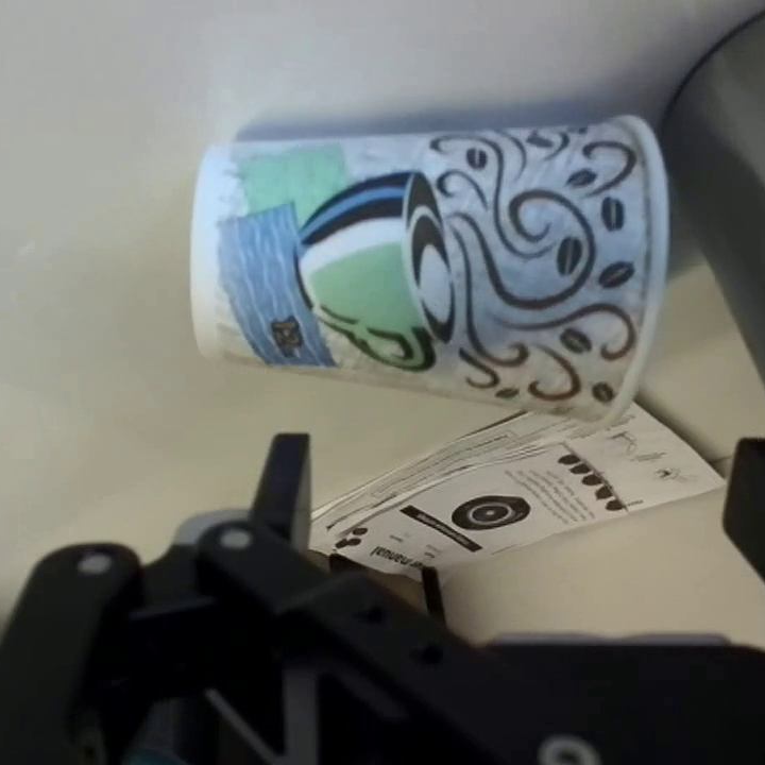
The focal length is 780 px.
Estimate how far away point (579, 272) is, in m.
0.191
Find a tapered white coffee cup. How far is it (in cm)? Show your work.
Position in the image: (420, 267)
Edge pixels: (191, 270), (666, 270)
Size in the image = 666 - 191 = 475 px
True size ~ 12.4 cm
Depth = focal length * true size / size in the image = 780 * 12.4 / 475 = 20.4 cm
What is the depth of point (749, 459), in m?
0.151
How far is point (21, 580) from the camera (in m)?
0.484
